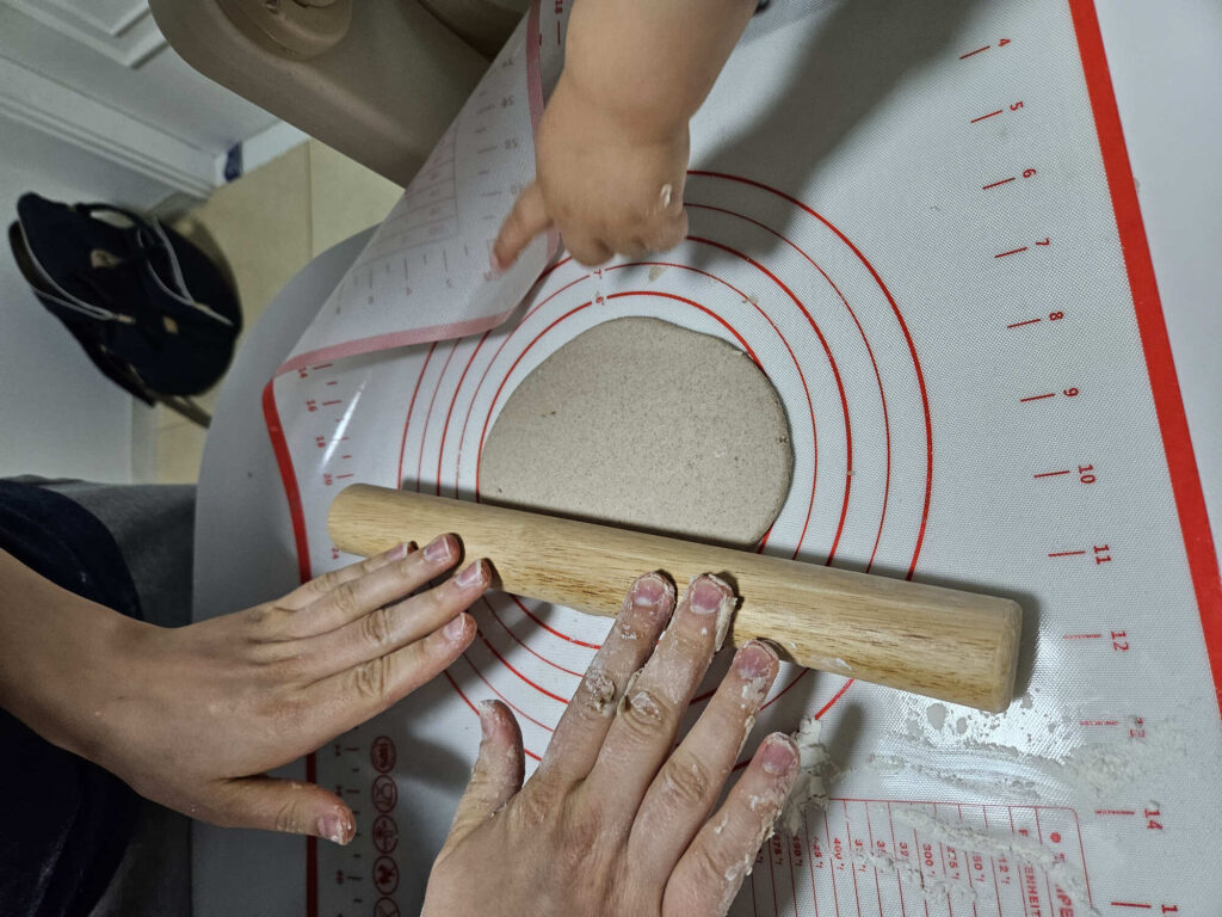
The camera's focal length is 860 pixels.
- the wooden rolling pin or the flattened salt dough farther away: The flattened salt dough.
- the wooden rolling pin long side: 205 millimetres.
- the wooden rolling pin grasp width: 26 millimetres.
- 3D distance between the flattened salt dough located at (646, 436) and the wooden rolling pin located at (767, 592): 79 millimetres.
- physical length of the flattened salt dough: 107 millimetres.
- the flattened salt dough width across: 75 millimetres.
